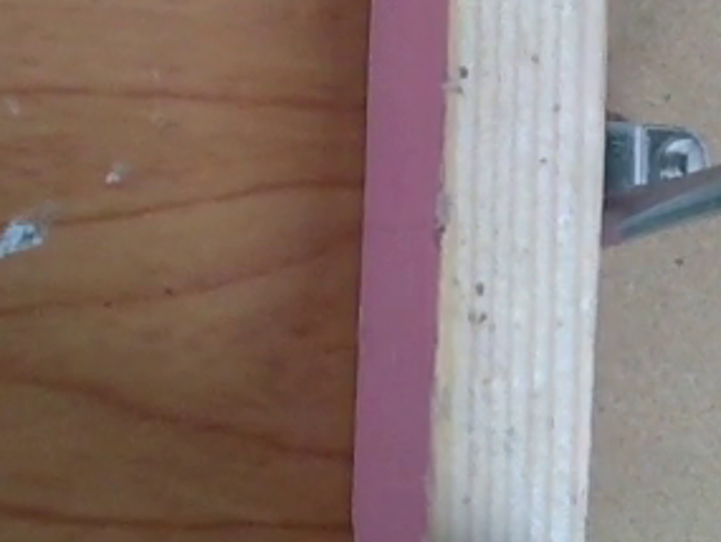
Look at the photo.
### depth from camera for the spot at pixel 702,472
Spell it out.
Eleven centimetres.

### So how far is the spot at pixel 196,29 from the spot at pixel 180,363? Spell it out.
Three centimetres.

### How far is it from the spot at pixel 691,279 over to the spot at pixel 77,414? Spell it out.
Six centimetres.

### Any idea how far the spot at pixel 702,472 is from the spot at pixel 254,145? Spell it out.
Six centimetres.

